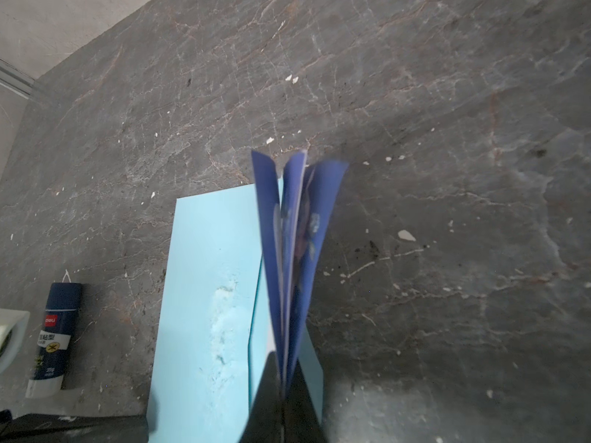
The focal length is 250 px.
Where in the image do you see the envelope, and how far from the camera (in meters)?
(210, 269), 0.194 meters

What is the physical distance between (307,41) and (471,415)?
25.3 centimetres

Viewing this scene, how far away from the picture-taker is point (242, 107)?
0.734 feet

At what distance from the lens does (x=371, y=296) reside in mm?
144

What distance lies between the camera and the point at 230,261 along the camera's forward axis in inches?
7.39

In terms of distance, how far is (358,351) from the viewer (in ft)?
0.458

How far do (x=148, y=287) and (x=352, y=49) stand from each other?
252mm

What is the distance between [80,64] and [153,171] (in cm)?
34.7

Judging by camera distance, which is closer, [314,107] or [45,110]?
[314,107]

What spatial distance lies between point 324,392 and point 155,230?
7.66 inches

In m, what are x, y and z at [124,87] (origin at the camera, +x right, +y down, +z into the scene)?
(-0.233, -0.172, 0.328)

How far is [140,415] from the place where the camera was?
19.0cm

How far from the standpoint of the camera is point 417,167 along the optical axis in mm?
151

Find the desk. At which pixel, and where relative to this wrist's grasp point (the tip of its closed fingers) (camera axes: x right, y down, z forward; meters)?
(444,154), offset (0.091, -0.087, 0.053)

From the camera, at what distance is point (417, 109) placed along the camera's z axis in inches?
6.26

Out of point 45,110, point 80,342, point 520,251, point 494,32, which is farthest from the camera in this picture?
point 45,110

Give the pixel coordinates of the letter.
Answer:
[296,245]

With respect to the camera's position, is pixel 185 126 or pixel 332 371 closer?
pixel 332 371

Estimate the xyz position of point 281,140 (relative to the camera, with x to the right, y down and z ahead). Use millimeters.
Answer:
(-12, -60, 197)

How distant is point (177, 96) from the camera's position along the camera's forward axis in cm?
27.1
